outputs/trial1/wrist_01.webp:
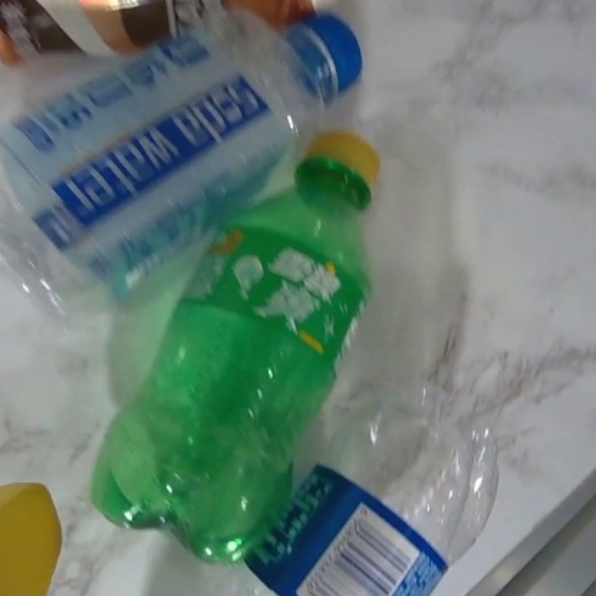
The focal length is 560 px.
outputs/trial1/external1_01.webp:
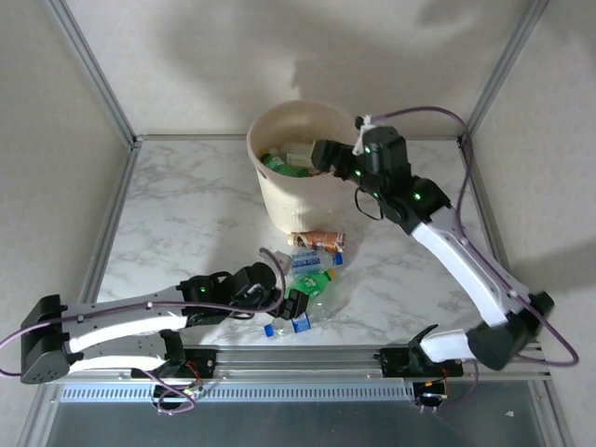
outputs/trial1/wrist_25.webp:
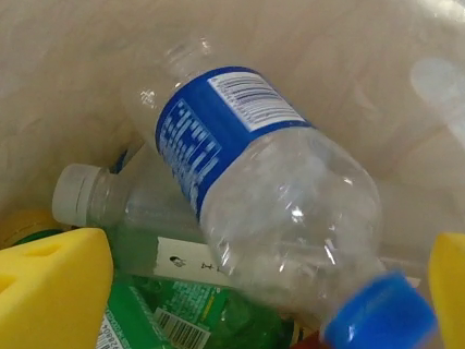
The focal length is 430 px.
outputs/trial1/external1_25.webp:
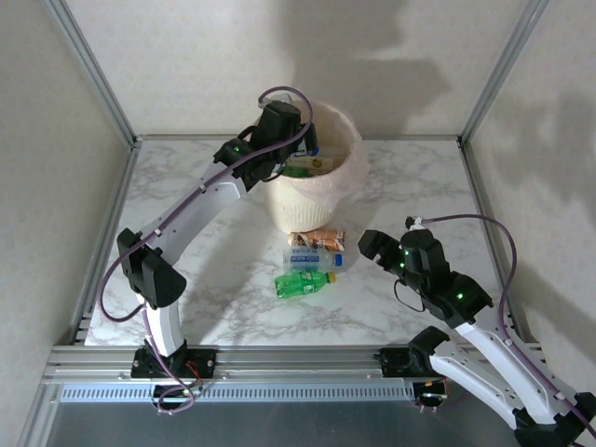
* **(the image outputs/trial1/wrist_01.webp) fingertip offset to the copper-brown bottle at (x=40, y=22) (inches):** left: 4, up: 3 and forward: 6
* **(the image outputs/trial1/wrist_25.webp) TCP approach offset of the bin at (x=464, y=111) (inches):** 5
